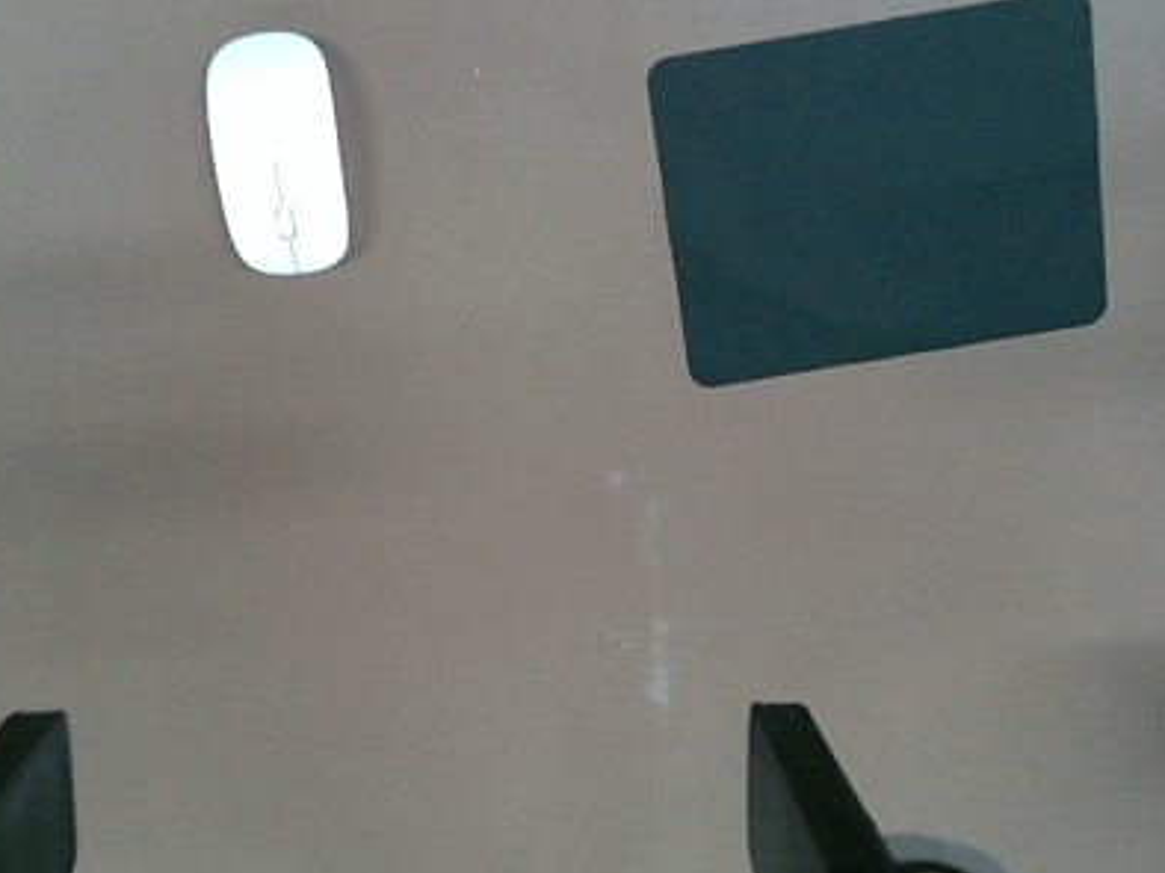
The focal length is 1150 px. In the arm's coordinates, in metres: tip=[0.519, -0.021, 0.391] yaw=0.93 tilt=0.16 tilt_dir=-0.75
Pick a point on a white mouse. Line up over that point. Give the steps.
White mouse: at (273, 96)
Where the gripper would land: (480, 222)
Offset right in the image ~ -0.093 m
Offset up in the image ~ 0.063 m
Image right, in the arm's axes = (cos(yaw), sin(yaw)) = (cos(0.93), sin(0.93)) = (0.598, 0.802)
Image up, in the arm's axes = (-sin(yaw), cos(yaw)) = (-0.802, 0.598)
Move = offset right * image right + offset up * image up = -0.093 * (0.598, 0.802) + 0.063 * (-0.802, 0.598) = (-0.106, -0.037) m
Target = tip + move = (0.519, -0.021) + (-0.106, -0.037) = (0.413, -0.058) m
Length of the move = sqrt((-0.106)**2 + (-0.037)**2) = 0.112 m
Lined up already (within 0.02 m)? 0.112 >= 0.02, so no
